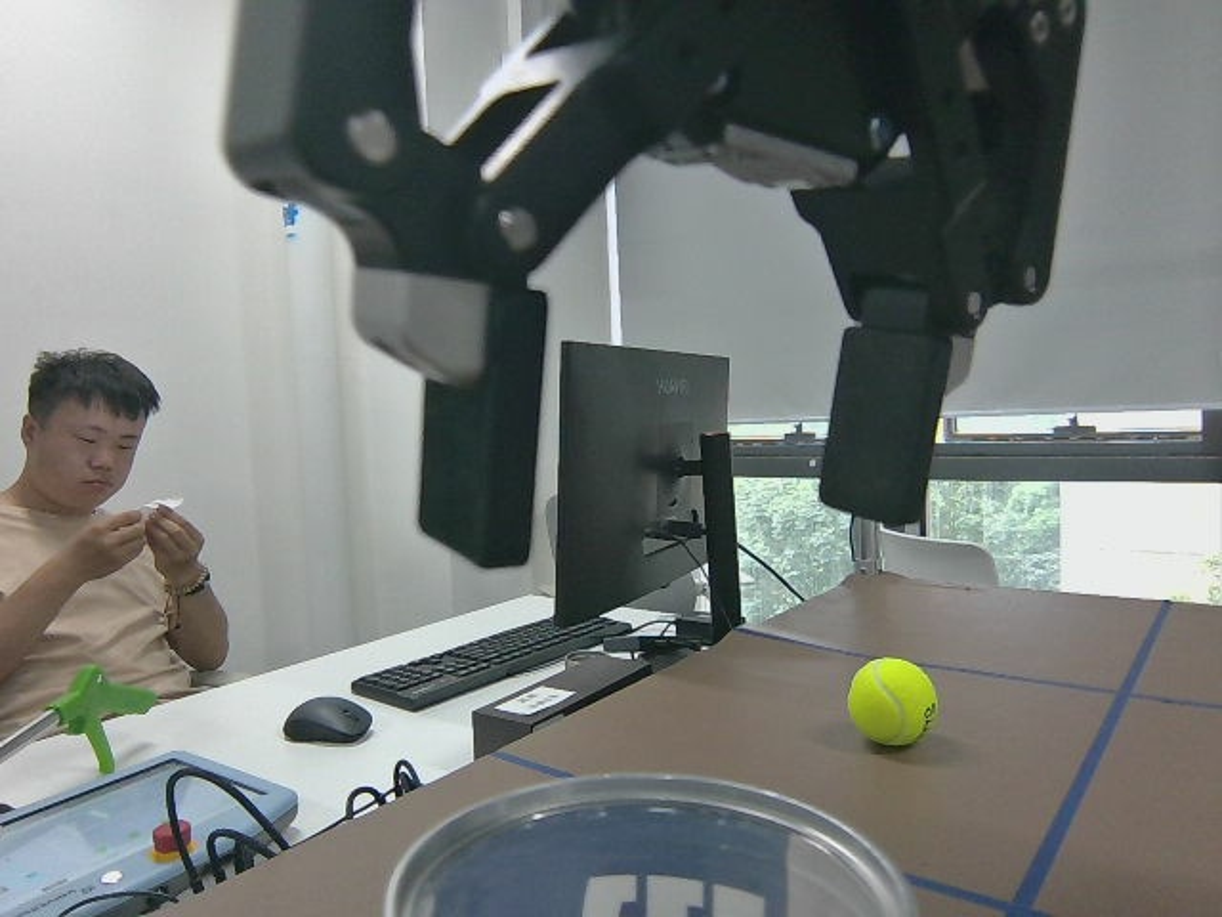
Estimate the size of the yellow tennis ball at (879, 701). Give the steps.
Physical size ≈ 6.6 cm
Edges: (848, 701), (936, 701)
Size in pixels = 936 - 848 = 88 px
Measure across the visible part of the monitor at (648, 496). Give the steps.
Physical size ≈ 31.2 cm
Edges: (647, 594), (651, 351)
Size in pixels = sqrt((651 - 647)^2 + (594 - 351)^2) = 243 px
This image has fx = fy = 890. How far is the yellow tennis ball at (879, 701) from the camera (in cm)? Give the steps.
Depth = focal length * physical size / size in pixels = 890 * 6.6 / 88 = 66.8 cm
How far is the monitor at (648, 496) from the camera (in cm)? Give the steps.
Depth = focal length * physical size / size in pixels = 890 * 31.2 / 243 = 114.3 cm
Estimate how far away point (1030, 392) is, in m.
2.37
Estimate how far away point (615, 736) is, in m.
0.74
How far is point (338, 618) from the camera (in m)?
2.52
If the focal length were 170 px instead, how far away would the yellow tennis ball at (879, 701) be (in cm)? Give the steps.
Depth = focal length * physical size / size in pixels = 170 * 6.6 / 88 = 12.8 cm
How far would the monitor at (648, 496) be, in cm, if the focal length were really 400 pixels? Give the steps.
Depth = focal length * physical size / size in pixels = 400 * 31.2 / 243 = 51.4 cm
